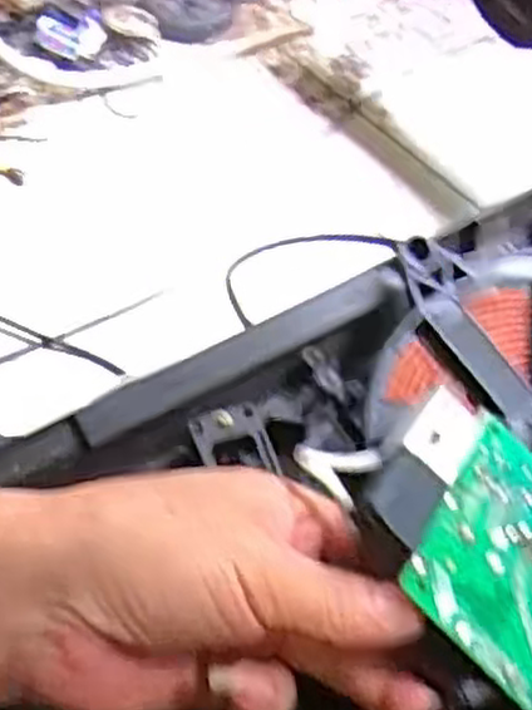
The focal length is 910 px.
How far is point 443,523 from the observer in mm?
315

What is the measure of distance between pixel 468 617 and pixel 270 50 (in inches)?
39.53

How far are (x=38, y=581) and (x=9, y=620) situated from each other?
0.014m

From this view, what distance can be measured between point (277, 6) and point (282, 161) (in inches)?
10.26

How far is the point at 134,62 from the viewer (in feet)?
3.725

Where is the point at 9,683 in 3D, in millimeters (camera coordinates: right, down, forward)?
(-78, 99, 285)

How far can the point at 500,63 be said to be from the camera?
1.262 m

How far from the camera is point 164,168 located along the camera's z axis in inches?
44.56

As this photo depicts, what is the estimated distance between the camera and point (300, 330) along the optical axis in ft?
1.352

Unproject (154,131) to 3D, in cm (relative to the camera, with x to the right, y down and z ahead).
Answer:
(-14.0, -28.3, 112.3)

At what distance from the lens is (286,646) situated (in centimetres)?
32.3

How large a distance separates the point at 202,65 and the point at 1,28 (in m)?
0.251

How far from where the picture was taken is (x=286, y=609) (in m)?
0.287

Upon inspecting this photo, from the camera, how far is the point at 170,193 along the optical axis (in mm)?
1138

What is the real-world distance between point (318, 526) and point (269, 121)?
899 millimetres

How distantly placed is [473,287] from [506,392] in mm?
51

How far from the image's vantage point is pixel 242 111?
114.7 cm

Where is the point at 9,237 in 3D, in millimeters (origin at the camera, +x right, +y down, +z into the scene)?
(-307, -142, 1075)
